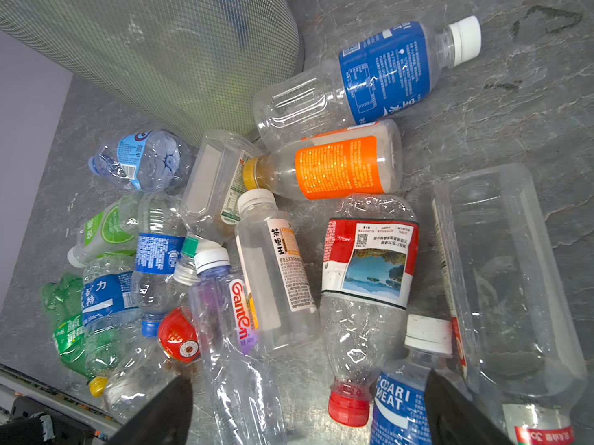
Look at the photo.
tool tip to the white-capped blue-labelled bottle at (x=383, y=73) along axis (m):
0.206
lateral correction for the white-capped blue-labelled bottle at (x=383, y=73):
right
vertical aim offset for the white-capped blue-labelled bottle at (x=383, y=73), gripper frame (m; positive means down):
-0.098
